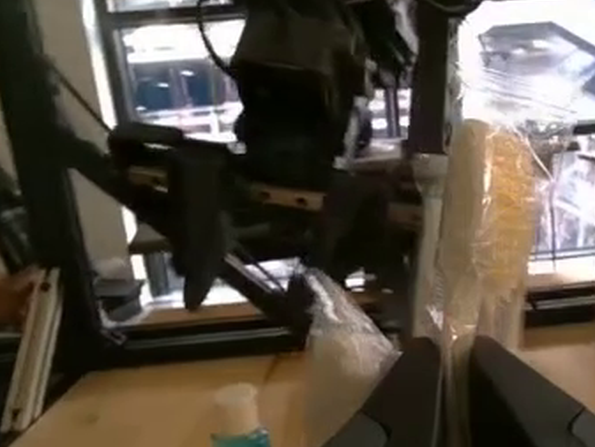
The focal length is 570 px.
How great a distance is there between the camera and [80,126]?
57.9 cm

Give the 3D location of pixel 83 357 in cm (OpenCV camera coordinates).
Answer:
(-20.5, 13.2, 59.6)

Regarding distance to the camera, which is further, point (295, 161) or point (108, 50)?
point (108, 50)

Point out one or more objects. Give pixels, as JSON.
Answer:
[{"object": "clear-wrapped toothbrush", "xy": [459, 207]}]

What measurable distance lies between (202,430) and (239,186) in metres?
0.231

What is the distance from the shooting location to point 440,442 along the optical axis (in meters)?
0.071

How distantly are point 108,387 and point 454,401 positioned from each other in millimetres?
520

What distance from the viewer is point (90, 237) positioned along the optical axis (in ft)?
1.989

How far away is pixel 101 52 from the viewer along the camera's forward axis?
330.9 cm

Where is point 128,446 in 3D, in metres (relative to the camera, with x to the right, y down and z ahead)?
(-0.125, 0.167, 0.447)

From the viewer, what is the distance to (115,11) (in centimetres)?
334.5

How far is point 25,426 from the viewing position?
0.504 meters

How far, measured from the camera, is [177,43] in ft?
11.157

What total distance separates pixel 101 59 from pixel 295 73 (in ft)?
10.751

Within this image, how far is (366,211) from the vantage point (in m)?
0.288

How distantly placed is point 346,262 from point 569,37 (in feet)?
11.379

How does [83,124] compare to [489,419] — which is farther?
[83,124]

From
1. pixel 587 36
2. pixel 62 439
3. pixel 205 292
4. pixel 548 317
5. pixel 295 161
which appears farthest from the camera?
pixel 587 36
